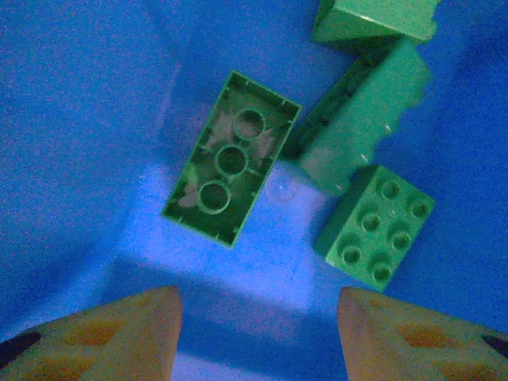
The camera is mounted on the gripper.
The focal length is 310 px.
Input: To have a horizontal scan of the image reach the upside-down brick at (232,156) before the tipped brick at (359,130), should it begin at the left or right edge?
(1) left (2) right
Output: 1
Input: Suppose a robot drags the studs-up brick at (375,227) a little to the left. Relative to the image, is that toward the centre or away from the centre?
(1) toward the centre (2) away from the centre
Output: 1
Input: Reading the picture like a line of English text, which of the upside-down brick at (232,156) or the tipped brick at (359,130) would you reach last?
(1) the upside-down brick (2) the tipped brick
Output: 2
